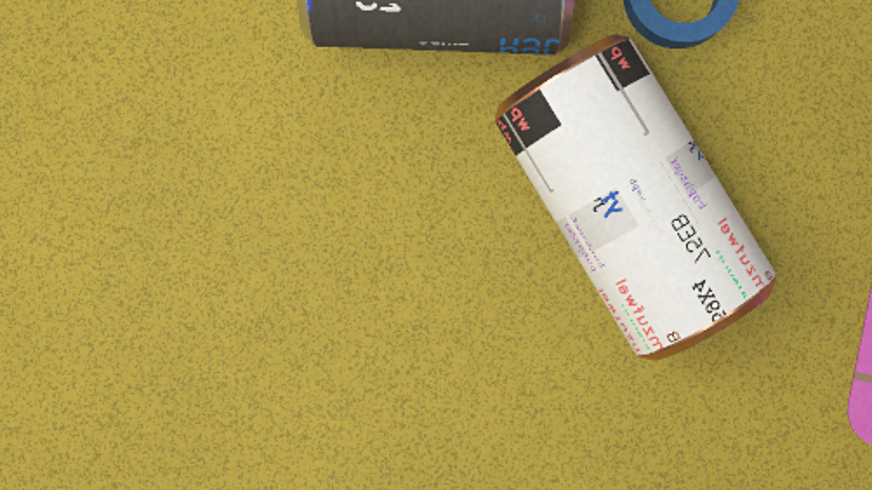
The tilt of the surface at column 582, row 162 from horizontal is 25 deg.
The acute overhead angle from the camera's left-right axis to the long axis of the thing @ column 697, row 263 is 59 deg.
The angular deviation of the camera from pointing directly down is 2 deg.
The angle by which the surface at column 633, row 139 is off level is 13 deg.
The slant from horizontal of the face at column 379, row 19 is 53 deg.
